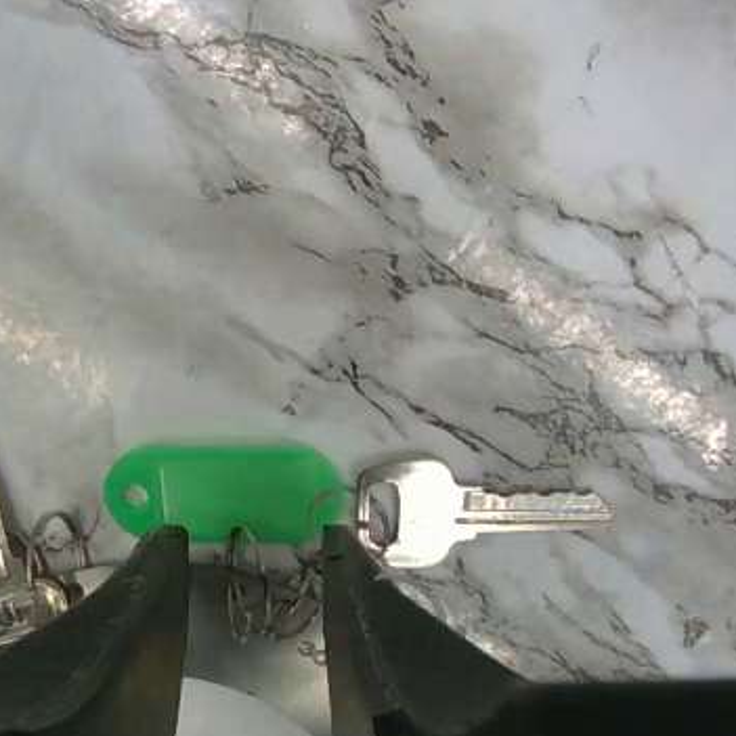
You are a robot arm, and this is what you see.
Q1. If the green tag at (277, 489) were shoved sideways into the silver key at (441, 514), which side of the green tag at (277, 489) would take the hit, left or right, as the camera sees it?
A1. right

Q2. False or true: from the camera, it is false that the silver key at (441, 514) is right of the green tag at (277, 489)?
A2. false

